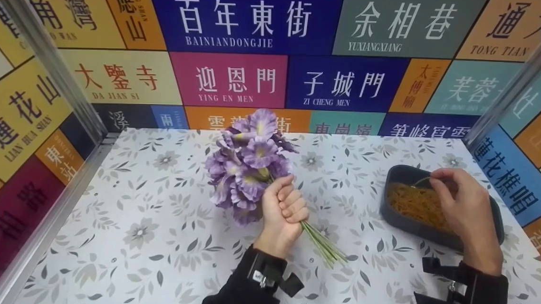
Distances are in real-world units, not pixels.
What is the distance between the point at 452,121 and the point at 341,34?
1.546ft

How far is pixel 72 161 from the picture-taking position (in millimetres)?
739

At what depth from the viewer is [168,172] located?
69.5cm

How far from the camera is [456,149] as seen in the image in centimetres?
78.3

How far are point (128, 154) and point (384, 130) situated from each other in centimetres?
79.2

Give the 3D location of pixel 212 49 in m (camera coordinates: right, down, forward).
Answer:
(-0.145, -0.257, 0.637)

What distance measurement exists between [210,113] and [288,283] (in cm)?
56.8

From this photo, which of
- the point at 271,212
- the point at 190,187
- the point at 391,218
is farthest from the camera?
the point at 190,187

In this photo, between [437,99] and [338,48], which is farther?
[437,99]

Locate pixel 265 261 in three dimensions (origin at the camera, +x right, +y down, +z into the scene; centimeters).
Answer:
(-0.8, 17.3, 39.1)

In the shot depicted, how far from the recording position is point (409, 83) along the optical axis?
69.1 cm

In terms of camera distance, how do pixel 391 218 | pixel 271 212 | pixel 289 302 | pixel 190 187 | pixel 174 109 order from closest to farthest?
pixel 271 212 → pixel 289 302 → pixel 391 218 → pixel 190 187 → pixel 174 109

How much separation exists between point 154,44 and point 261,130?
39.3 centimetres

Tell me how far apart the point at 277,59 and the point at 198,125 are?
333mm

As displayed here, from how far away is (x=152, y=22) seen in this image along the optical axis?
1.951 ft

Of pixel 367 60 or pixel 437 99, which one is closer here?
pixel 367 60

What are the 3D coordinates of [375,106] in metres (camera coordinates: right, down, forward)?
(0.309, -0.135, 0.748)

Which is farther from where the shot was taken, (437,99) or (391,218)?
(437,99)

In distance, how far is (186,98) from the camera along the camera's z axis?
74.6cm

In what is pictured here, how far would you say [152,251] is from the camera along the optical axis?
1.780 ft

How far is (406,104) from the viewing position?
2.419 feet

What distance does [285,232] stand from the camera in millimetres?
409

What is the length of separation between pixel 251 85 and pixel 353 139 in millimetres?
362
